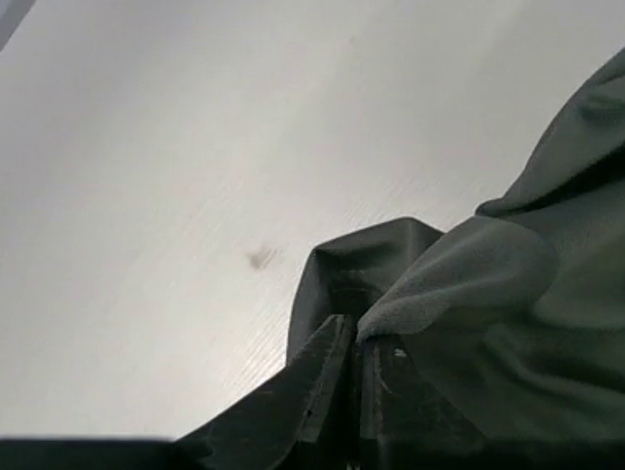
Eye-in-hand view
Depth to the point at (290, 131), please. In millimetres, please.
392 mm
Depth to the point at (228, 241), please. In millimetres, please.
402 mm
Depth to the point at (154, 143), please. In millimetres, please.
429 mm
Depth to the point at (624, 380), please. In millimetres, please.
232 mm
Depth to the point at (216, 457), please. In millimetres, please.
71 mm
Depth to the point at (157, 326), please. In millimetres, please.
416 mm
